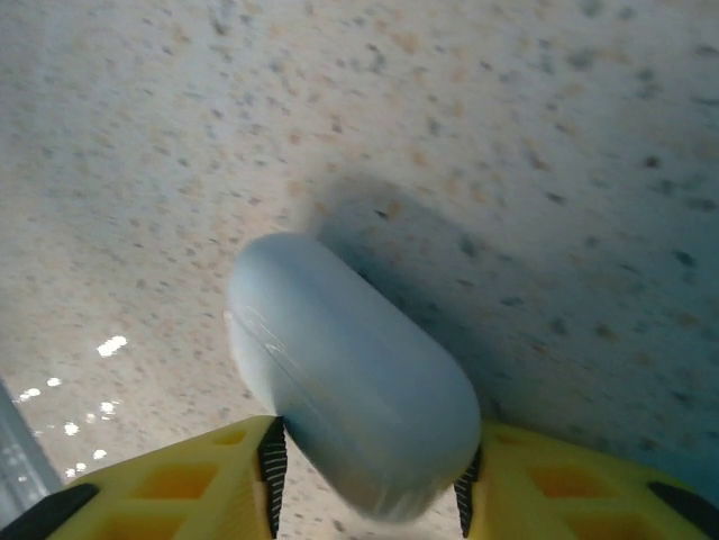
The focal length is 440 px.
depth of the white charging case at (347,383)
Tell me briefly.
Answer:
Estimated at 75 mm.
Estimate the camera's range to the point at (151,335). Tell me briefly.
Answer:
160 mm.
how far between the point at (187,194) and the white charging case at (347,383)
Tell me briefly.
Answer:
roughly 85 mm
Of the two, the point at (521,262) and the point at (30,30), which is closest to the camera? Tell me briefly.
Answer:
the point at (521,262)
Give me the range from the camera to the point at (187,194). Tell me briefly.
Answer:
129 mm or so.
